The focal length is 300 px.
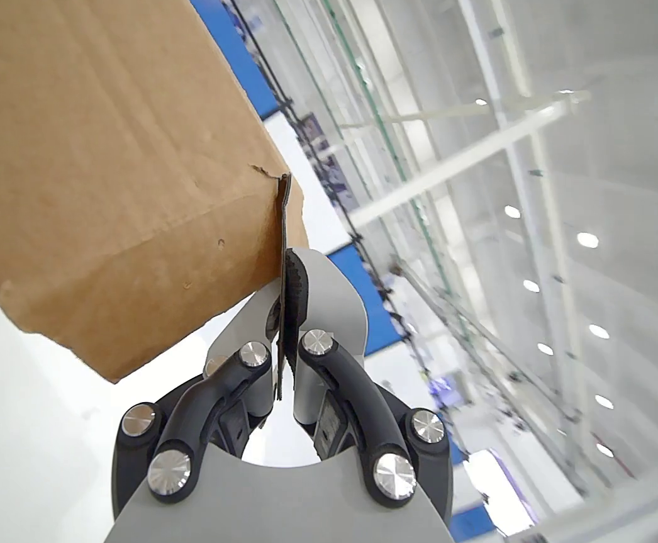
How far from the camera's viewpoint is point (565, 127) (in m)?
3.444

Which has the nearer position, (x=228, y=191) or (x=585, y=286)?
(x=228, y=191)

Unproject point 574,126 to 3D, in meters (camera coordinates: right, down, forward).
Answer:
(2.719, -1.606, 3.342)

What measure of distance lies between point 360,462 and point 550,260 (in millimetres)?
5727

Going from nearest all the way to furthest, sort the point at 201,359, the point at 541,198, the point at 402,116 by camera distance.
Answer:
the point at 201,359
the point at 541,198
the point at 402,116

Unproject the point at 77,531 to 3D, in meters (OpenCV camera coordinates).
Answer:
(-0.209, 0.219, 0.219)

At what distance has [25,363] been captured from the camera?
24.7 cm

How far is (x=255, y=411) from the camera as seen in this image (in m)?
0.088

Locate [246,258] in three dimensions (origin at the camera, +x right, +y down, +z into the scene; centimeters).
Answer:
(-3.4, -0.5, 12.2)

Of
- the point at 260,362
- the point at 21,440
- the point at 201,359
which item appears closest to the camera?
the point at 260,362

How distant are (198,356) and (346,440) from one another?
487 millimetres

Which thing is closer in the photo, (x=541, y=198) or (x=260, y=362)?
(x=260, y=362)

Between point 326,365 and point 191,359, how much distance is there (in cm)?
46.6

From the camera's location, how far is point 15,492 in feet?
0.636

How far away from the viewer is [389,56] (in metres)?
4.617

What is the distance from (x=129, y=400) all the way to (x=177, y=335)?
0.311m

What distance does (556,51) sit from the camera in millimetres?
2987

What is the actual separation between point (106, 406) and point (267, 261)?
316mm

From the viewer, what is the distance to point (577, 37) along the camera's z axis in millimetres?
2723

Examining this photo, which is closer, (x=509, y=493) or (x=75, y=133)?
(x=75, y=133)

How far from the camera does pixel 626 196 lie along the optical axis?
3230 mm

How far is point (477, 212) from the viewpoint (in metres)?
5.531

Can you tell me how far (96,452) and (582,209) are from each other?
5.037 meters
